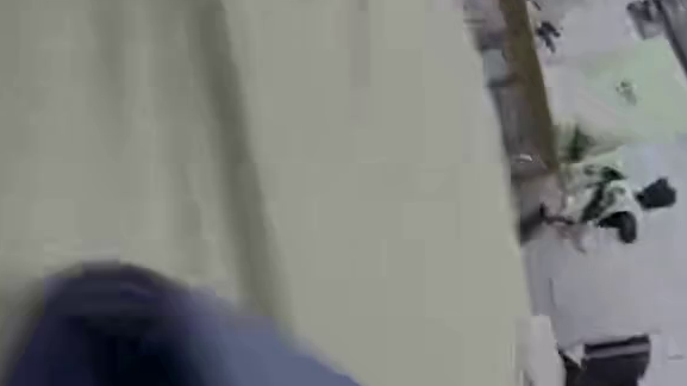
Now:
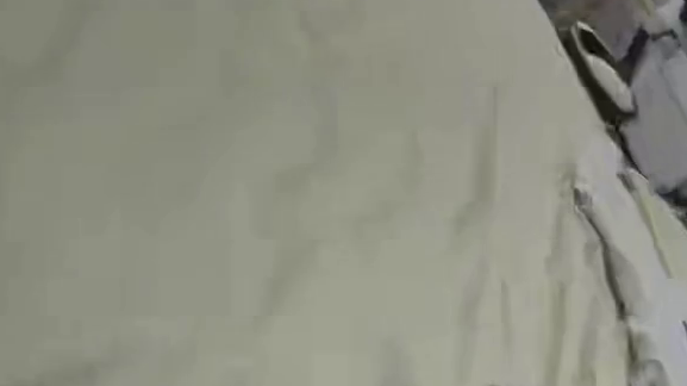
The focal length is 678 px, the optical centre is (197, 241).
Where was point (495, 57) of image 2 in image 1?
[497, 219]
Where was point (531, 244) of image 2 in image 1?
[503, 376]
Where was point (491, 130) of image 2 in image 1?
[495, 279]
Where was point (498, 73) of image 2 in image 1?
[497, 232]
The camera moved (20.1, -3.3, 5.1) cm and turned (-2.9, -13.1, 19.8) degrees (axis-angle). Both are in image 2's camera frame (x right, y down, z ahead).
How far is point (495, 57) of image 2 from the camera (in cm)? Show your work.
In image 1: (497, 219)
Lens distortion: too large to triangulate
Depth by eye: about 65.2 cm
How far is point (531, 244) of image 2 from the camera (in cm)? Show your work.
In image 1: (503, 376)
Lens distortion: too large to triangulate
Depth by eye: about 49.7 cm
